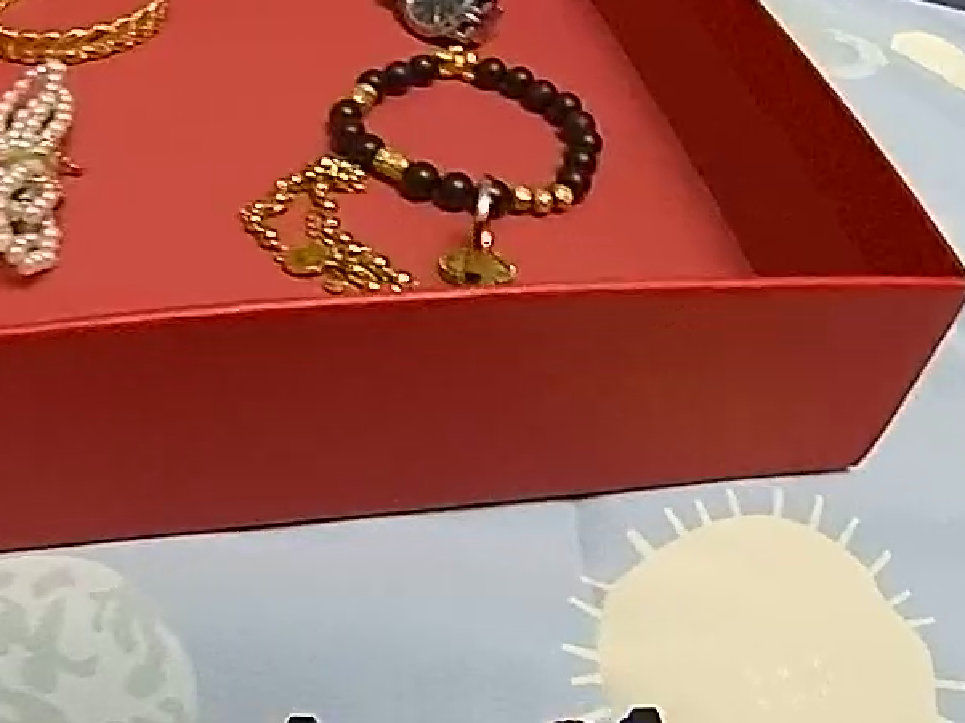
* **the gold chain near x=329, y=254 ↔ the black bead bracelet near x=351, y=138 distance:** 3.7 cm
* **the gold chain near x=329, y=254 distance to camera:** 19.5 cm
